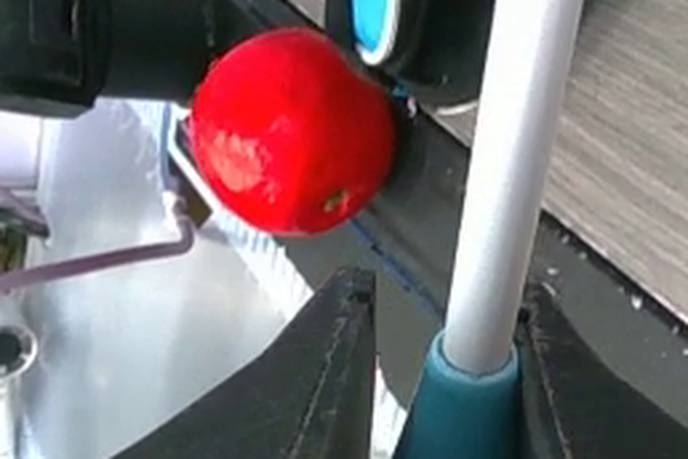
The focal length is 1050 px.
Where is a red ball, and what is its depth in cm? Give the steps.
Position in the image: (292, 129)
Endpoints: (218, 62), (363, 207)
Size in pixels = sqrt((363 - 218)**2 + (207 - 62)**2) = 205 px
Physical size ~ 7.8 cm
Depth = focal length * physical size / size in pixels = 1050 * 7.8 / 205 = 40.0 cm
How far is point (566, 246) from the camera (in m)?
0.339
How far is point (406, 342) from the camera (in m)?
0.411
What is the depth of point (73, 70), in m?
0.486
